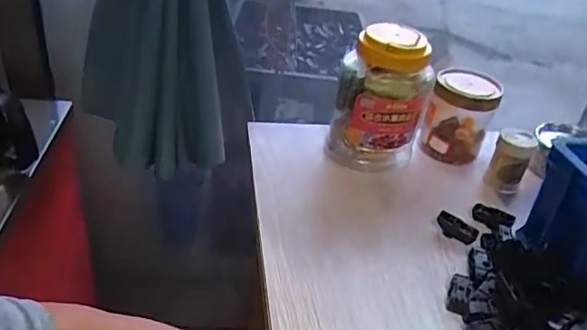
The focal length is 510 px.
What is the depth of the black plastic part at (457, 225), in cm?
57.2
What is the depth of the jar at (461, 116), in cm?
69.4
